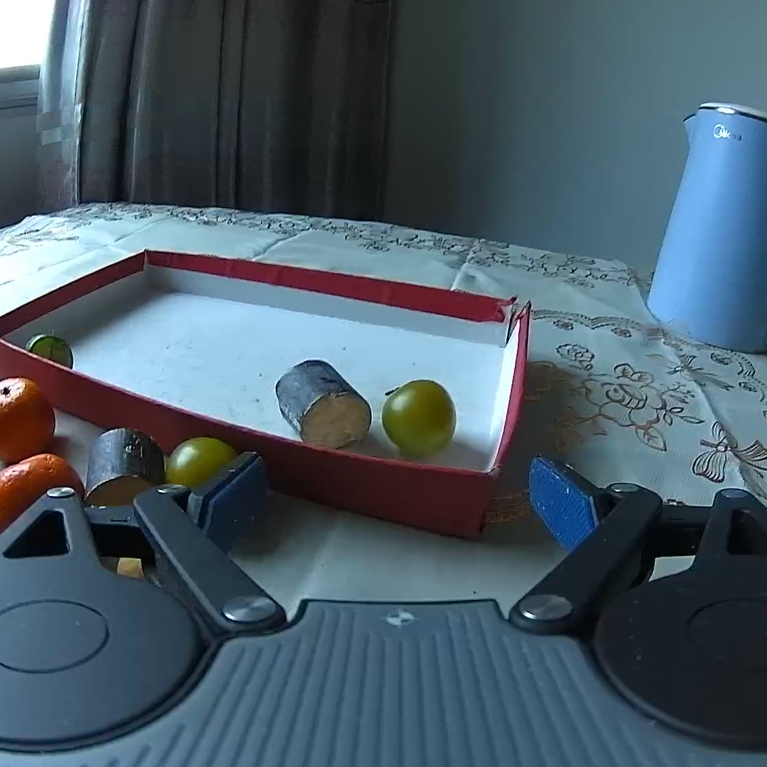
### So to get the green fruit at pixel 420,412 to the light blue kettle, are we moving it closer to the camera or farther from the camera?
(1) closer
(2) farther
(2)

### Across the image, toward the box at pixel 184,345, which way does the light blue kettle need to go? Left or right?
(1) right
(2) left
(2)

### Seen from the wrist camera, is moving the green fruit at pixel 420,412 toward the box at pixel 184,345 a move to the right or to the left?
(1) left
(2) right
(1)

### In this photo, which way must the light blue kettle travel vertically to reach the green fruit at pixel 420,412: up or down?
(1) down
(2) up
(1)

